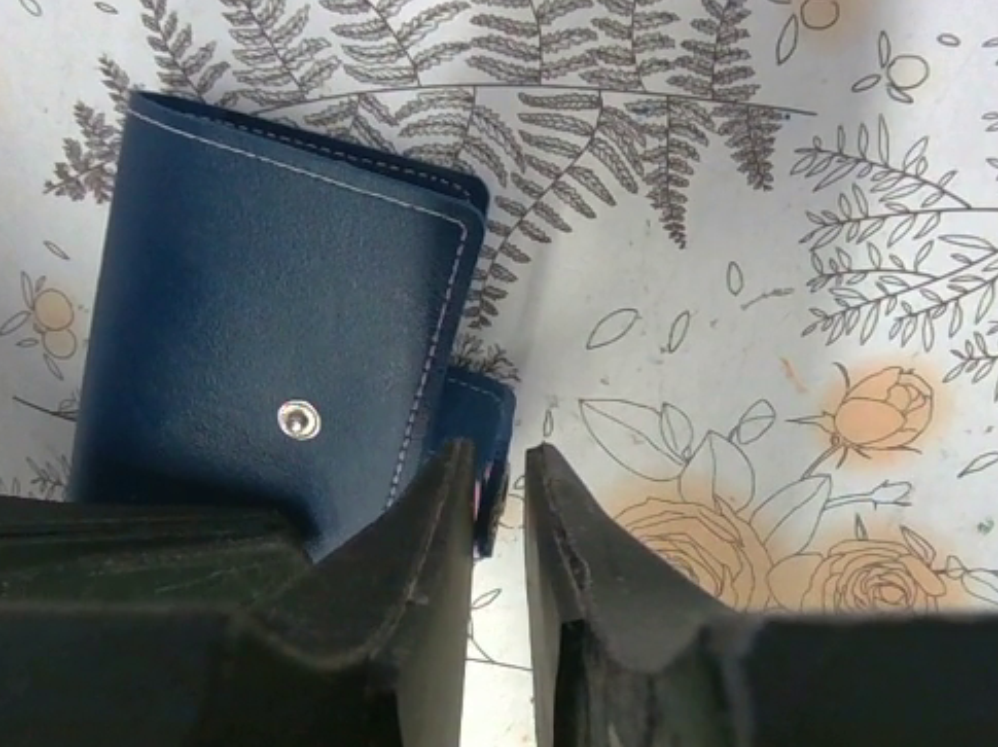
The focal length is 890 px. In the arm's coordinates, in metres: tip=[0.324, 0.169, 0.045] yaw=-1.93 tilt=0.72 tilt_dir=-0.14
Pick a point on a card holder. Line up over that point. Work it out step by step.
Card holder: at (291, 252)
Where the gripper would land: (536, 406)
Offset right in the image ≈ -0.044 m
Offset up in the image ≈ 0.034 m
Image right, in the arm's axes = (cos(yaw), sin(yaw)) = (cos(-1.93), sin(-1.93)) = (-0.352, -0.936)
Image up, in the arm's axes = (-sin(yaw), cos(yaw)) = (0.936, -0.352)
Move = offset right × image right + offset up × image up = -0.044 × (-0.352, -0.936) + 0.034 × (0.936, -0.352) = (0.047, 0.029) m
Target = tip + move = (0.324, 0.169) + (0.047, 0.029) = (0.371, 0.198) m
Distance to move = √(0.047² + 0.029²) = 0.055 m
Lined up already (within 0.02 m)? 0.055 ≥ 0.02, so no
